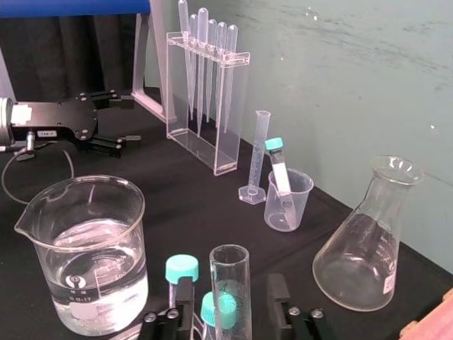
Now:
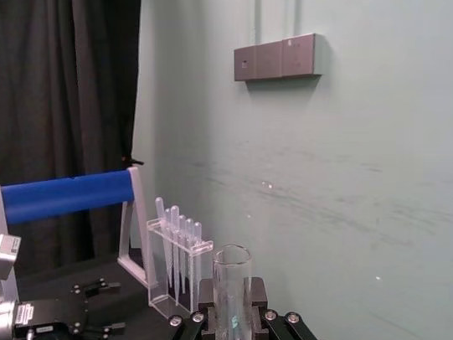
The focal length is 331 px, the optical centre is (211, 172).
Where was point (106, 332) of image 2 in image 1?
[119, 142]
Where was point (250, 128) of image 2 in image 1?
out of view
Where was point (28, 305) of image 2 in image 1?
[25, 106]
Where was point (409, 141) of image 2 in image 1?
out of view
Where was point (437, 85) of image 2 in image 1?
out of view
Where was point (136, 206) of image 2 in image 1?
[153, 21]
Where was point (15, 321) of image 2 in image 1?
[10, 120]
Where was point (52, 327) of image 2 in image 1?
[55, 133]
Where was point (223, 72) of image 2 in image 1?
out of view
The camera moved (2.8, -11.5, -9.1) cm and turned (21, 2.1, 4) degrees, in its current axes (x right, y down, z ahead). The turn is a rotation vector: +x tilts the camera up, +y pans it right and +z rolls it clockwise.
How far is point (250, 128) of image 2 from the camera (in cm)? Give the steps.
Same point in image 1: out of view, so can't triangulate
Depth ≈ 96.8 cm
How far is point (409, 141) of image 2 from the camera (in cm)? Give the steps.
Same point in image 1: out of view, so can't triangulate
Depth ≈ 62.2 cm
